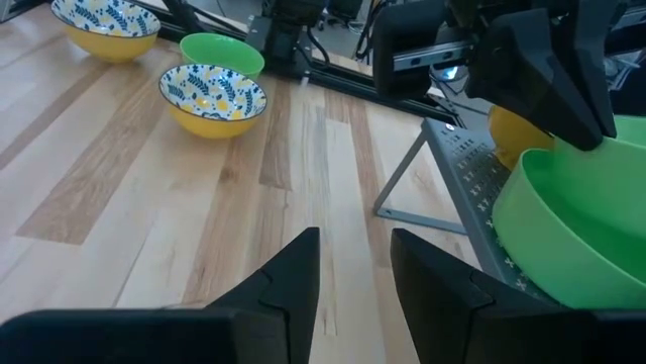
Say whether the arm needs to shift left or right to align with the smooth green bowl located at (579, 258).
Right
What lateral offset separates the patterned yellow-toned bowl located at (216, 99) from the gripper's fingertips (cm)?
15.5 cm to the left
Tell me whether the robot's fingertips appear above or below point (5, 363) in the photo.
Above
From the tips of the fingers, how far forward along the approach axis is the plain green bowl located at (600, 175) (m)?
About 0.064 m
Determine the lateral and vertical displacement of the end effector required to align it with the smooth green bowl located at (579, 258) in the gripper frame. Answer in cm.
11.4 cm to the right, then 3.4 cm down
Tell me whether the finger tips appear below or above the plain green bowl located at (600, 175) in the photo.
Below
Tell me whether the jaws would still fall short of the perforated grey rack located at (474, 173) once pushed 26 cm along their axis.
No
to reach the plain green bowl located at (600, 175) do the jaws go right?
Yes
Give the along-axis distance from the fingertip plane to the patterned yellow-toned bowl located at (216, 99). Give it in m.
About 0.350 m
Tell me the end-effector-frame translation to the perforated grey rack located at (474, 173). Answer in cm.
11.7 cm to the right, then 3.3 cm down, then 17.1 cm forward
